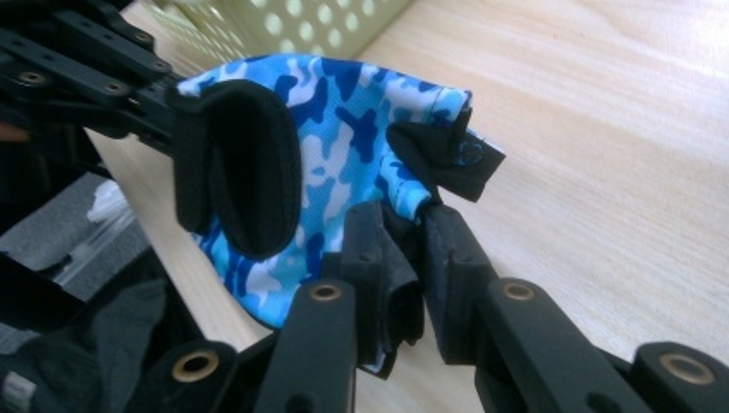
**Question:** Depth reading at point (x=109, y=133)? In inches, please. Number only.
**Answer:** 5.8

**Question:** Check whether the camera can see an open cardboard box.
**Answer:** No.

**Question:** Could you estimate how far the blue cloth @ (x=344, y=145) is from the camera? In inches, please. Number only.
**Answer:** 4.0

**Question:** Please report the distance between the lens and point (x=631, y=191). In inches, please. Number only.
**Answer:** 5.7

